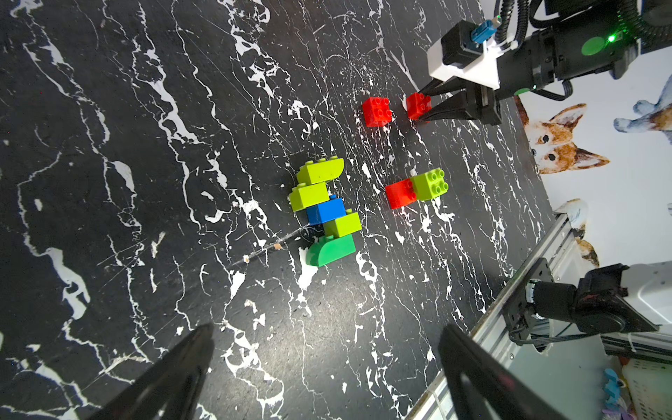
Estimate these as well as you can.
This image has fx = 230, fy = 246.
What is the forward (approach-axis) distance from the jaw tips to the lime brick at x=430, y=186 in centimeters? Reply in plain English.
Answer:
Estimated 20.3 cm.
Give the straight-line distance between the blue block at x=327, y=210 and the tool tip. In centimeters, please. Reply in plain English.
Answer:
About 15.4 cm straight-line.
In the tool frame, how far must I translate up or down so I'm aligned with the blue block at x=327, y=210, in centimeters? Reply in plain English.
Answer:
It's 2.6 cm down in the gripper's frame.
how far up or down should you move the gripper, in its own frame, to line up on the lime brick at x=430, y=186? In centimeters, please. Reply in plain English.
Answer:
You'd move 2.1 cm down.
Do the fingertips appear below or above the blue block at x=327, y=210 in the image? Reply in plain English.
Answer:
The fingertips appear below the blue block at x=327, y=210 in the image.
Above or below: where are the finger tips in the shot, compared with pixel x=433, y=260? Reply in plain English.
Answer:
In the shot, the finger tips are below pixel x=433, y=260.
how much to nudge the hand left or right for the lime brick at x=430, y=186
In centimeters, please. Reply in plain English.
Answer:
Maybe 12.5 cm right.
